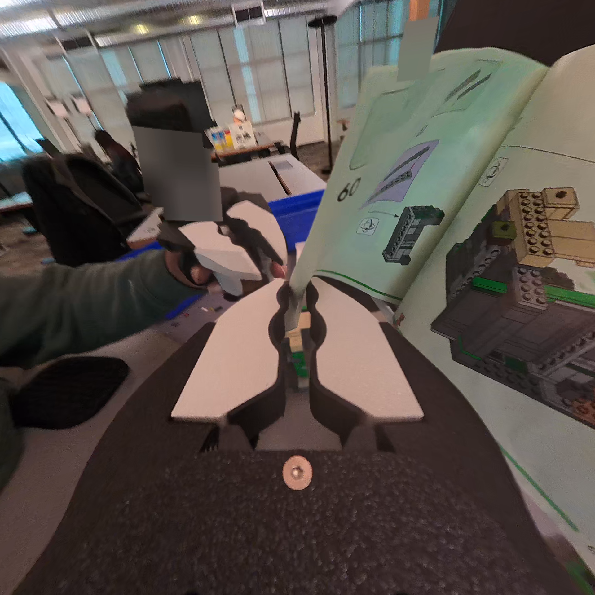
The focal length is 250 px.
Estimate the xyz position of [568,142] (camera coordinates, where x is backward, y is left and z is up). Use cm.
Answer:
(-12.4, -13.5, 7.7)

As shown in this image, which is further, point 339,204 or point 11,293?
point 11,293

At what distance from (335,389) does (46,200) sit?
1.585m

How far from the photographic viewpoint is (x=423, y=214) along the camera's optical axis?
0.665ft

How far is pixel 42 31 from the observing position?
14.032 feet

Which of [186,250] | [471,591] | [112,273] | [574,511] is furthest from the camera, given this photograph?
[112,273]

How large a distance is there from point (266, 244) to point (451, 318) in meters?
0.135

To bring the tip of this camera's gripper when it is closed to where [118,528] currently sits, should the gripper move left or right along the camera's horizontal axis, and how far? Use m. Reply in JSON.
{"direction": "left", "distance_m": 0.031}

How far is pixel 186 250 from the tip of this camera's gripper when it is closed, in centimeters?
9.9

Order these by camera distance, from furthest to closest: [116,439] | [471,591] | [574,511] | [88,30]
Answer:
1. [88,30]
2. [574,511]
3. [116,439]
4. [471,591]

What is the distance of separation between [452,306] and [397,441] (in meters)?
0.136

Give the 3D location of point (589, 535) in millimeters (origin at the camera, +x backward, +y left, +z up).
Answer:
(-110, -128, -104)

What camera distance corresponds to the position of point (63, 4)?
381.1 cm

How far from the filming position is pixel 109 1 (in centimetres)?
403.4

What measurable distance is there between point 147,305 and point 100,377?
202 millimetres

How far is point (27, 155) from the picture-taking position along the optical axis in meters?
4.855

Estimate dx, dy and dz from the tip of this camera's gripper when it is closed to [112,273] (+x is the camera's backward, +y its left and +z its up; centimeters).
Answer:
(-21.2, 26.4, 2.6)

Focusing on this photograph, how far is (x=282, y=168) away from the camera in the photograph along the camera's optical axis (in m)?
1.457

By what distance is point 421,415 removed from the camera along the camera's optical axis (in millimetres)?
64

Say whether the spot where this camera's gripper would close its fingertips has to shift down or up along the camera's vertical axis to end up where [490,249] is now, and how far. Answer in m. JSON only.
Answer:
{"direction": "up", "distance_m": 0.020}

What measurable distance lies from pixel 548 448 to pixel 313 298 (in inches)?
5.41

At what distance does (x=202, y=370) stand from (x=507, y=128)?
0.747 feet

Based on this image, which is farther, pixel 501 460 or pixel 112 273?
pixel 112 273

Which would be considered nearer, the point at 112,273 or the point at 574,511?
the point at 574,511

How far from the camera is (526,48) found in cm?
15.8

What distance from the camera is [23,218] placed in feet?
15.575

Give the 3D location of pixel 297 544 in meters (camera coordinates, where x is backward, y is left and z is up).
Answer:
(-0.041, 0.000, -0.040)
